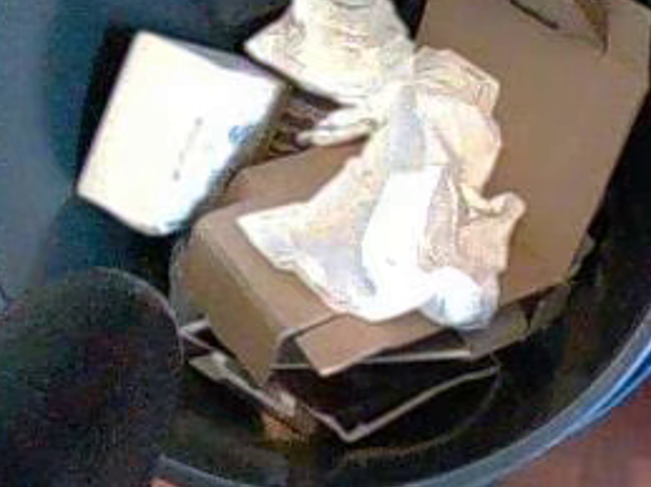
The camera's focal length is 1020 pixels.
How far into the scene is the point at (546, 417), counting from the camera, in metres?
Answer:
0.362 metres or so.
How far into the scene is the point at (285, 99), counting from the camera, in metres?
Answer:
0.542 metres or so.
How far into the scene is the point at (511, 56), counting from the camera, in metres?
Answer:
0.464 metres or so.
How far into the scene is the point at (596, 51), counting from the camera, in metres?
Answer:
0.416 metres or so.
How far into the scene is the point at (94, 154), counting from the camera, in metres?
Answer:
0.472 metres or so.
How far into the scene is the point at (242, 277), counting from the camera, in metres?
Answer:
0.469 metres or so.
